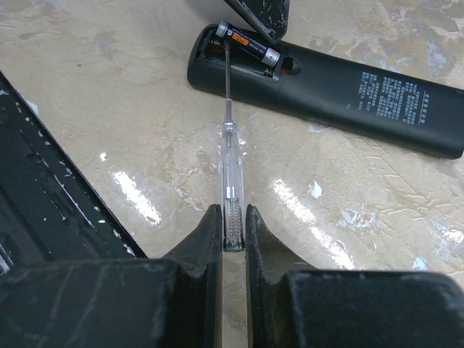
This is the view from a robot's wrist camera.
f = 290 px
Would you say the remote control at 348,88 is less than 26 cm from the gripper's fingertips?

Yes.

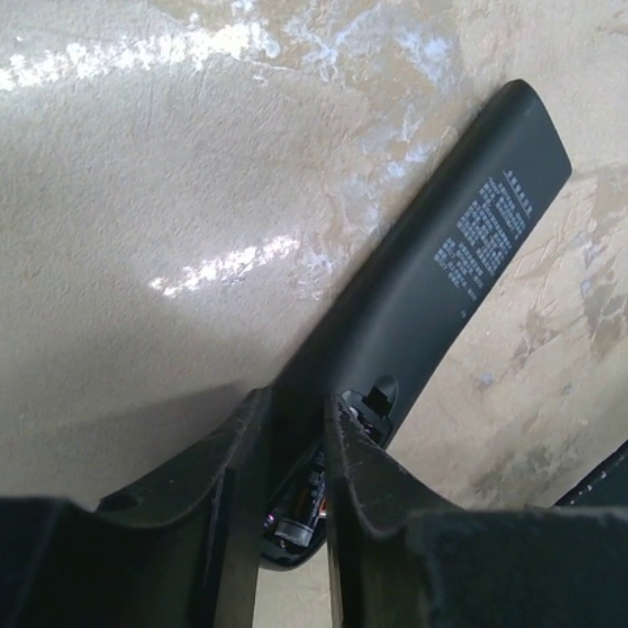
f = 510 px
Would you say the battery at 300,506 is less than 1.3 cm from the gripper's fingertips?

No.

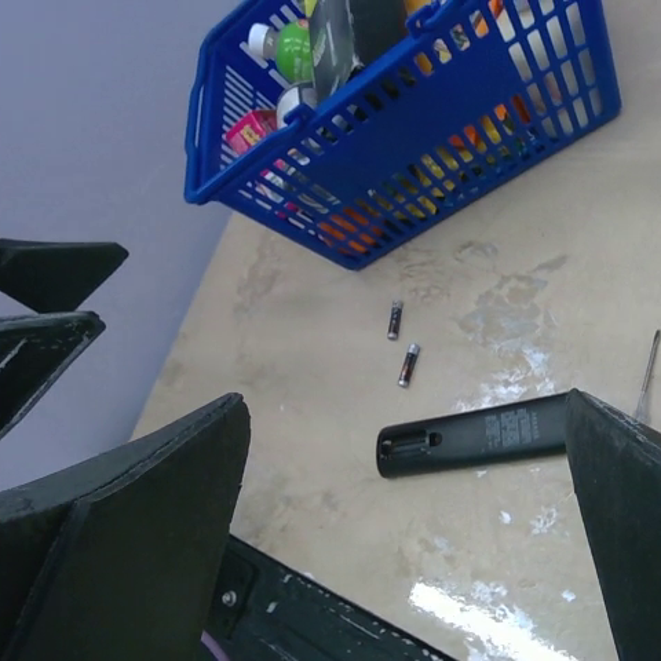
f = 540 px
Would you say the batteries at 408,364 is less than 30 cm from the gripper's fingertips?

No.

